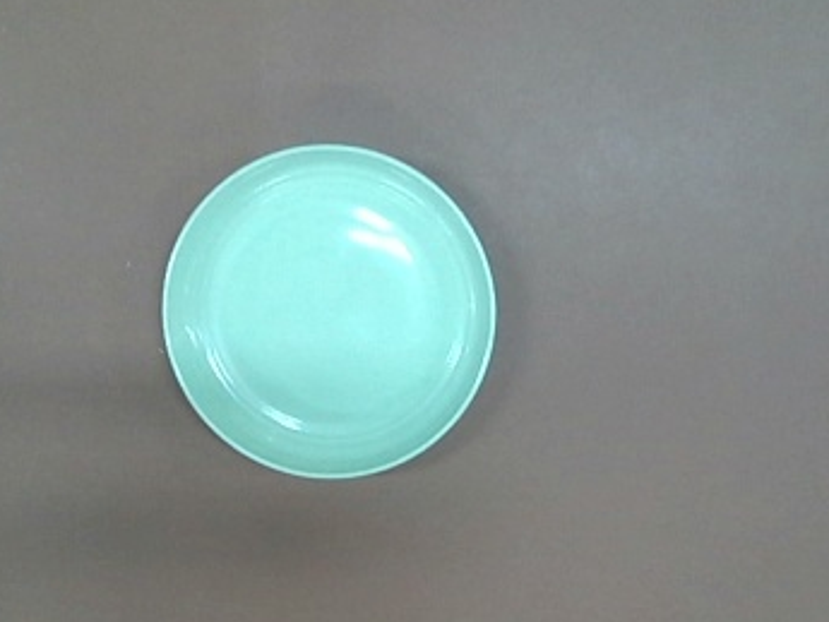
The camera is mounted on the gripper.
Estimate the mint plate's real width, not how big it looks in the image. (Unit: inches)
8
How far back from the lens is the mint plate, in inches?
23
